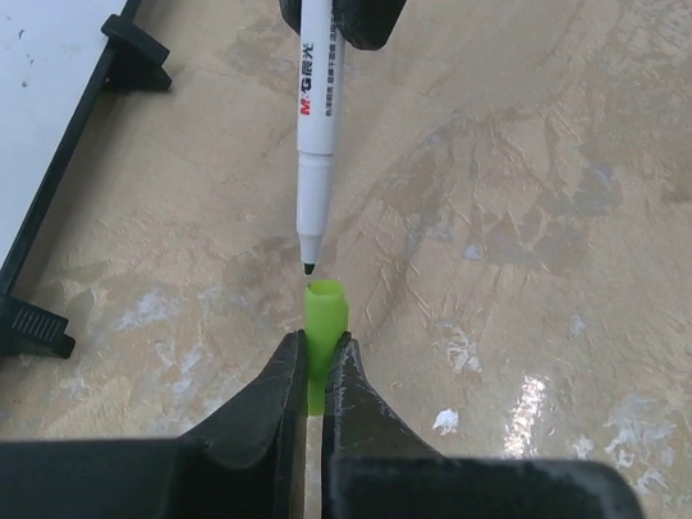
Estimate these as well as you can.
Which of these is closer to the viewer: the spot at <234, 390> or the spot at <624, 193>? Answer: The spot at <234, 390>.
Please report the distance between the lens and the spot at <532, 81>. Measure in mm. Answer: 280 millimeters.
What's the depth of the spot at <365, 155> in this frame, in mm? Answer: 253 millimeters.
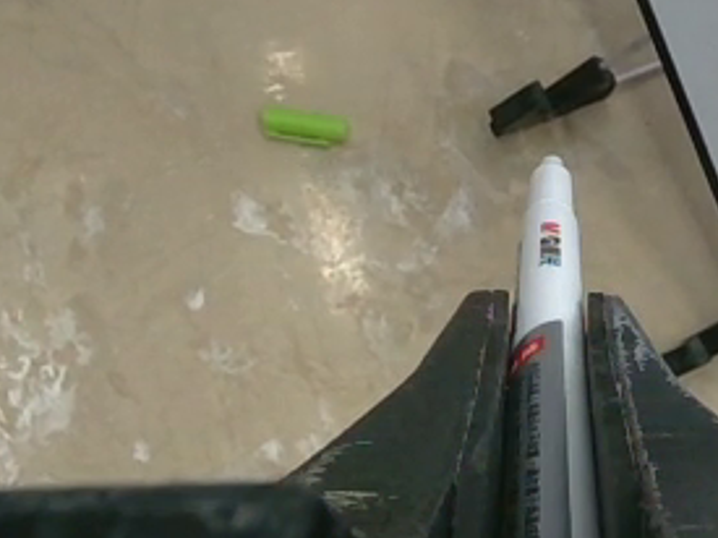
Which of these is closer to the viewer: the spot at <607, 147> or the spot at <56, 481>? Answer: The spot at <56, 481>.
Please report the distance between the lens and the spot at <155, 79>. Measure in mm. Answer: 527 millimeters.
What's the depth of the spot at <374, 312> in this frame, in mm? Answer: 497 millimeters.
